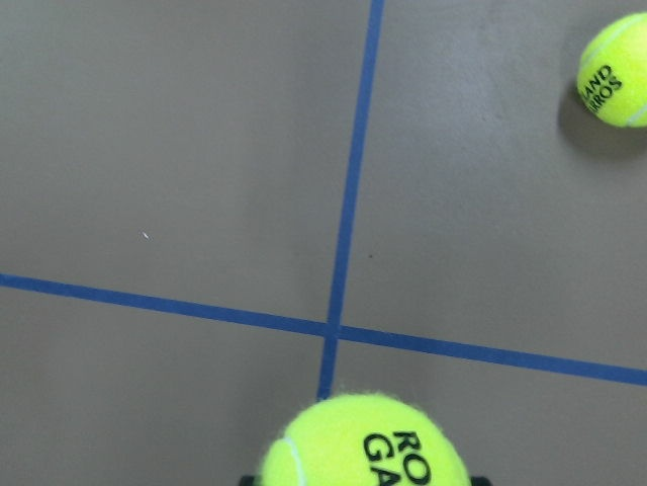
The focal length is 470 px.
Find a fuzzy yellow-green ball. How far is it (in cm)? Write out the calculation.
Location: (369, 439)
Endpoints: (278, 439), (447, 439)
Size in pixels = 447 - 278 = 169 px
Physical size ~ 4.9 cm
Distance = focal length * physical size / size in pixels = 470 * 4.9 / 169 = 13.6 cm
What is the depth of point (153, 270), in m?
0.364
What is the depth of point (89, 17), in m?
0.403
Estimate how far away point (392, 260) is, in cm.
34.0
